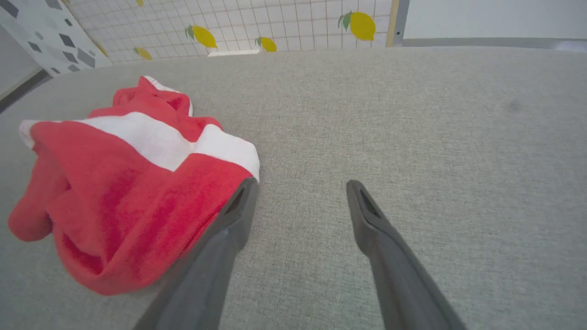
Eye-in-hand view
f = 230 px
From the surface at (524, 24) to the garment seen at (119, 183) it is 1199 millimeters.
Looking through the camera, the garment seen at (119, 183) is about 135 millimeters away.
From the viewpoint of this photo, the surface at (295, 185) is 185 millimeters away.
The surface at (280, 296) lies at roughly 142 millimeters from the camera.
